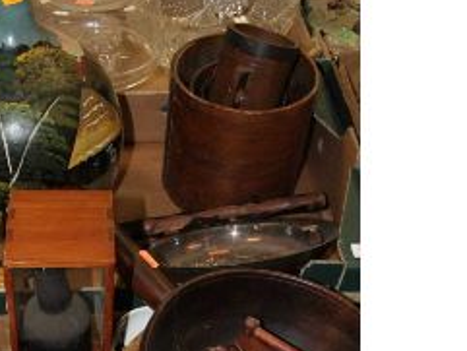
<question>Report the depth value at the wooden barrel container at pixel (233, 136).</question>
<answer>47.8 inches.</answer>
<question>For point (39, 222) and point (219, 150), whose distance to the camera is larger?</question>
<answer>Point (219, 150).</answer>
<question>Tell me the distance between the camera and point (43, 350).</question>
<answer>42.1 inches.</answer>
<question>How much distance separates the camera from point (92, 289)?</question>
<answer>41.9 inches.</answer>
